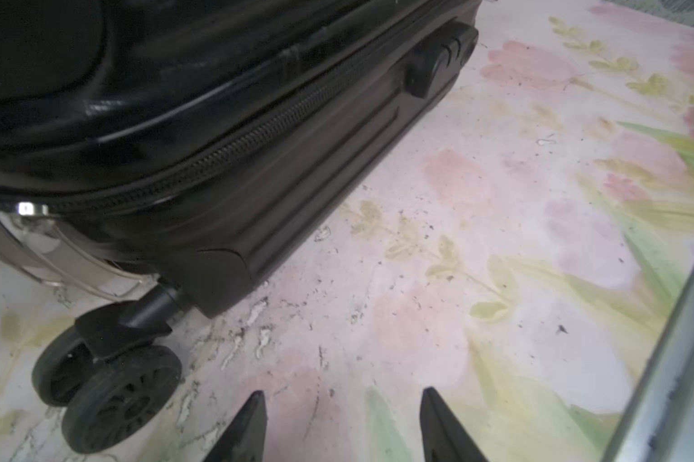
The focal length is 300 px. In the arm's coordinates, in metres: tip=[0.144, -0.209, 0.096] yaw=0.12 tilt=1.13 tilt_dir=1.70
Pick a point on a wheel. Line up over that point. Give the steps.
Wheel: at (130, 385)
Spot straight below the gripper: (349, 441)
Offset right in the image ~ -0.106 m
Offset up in the image ~ 0.019 m
Image right, in the arm's axes = (cos(yaw), sin(yaw)) = (cos(0.12), sin(0.12)) = (0.993, 0.120)
Image up, in the arm's axes = (-sin(yaw), cos(yaw)) = (-0.120, 0.993)
Move = offset right * image right + offset up * image up = -0.106 * (0.993, 0.120) + 0.019 * (-0.120, 0.993) = (-0.108, 0.006) m
Target = tip + move = (0.144, -0.209) + (-0.108, 0.006) = (0.036, -0.203) m
Distance to move = sqrt((-0.108)**2 + 0.006**2) = 0.108 m
Lined up before moving (within 0.02 m)? 0.108 >= 0.02, so no
